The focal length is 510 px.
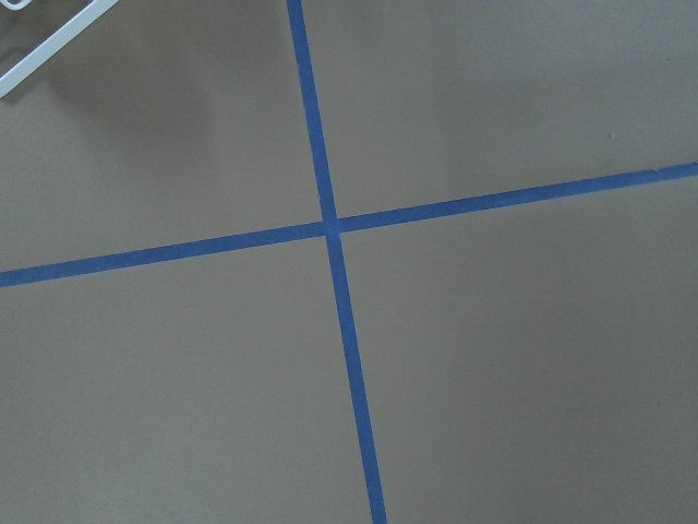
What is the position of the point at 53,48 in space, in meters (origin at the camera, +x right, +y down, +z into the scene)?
(-0.189, -0.139, 0.324)

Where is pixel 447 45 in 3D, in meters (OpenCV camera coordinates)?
(0.067, -0.150, 0.346)

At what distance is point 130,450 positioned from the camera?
33.1 cm

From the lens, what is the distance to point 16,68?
1.045 feet

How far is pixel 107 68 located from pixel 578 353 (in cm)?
36.9

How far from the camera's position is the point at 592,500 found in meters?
0.349

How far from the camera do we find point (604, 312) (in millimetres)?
350

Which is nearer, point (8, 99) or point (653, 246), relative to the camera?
point (8, 99)

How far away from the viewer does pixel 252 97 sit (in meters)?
0.337

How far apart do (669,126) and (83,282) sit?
0.412 metres

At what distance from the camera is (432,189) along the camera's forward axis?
0.344 m

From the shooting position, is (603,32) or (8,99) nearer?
(8,99)

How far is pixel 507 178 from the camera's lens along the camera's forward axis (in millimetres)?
347

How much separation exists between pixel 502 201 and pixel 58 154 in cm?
29.5

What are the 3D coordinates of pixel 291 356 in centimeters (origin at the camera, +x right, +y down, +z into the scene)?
(-3.8, 6.1, 33.7)

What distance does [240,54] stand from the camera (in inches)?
13.26

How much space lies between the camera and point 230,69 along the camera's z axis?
336 millimetres

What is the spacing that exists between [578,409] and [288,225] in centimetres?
23.5

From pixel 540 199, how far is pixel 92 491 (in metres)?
0.356

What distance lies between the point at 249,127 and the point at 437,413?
0.229 meters
